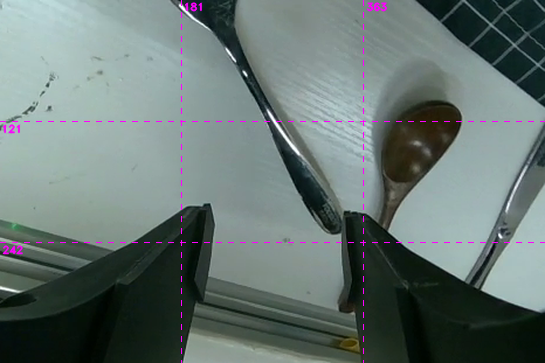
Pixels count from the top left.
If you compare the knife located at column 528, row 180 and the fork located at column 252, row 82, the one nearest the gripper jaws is the fork.
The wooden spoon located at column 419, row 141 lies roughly 8.5 cm from the fingertips.
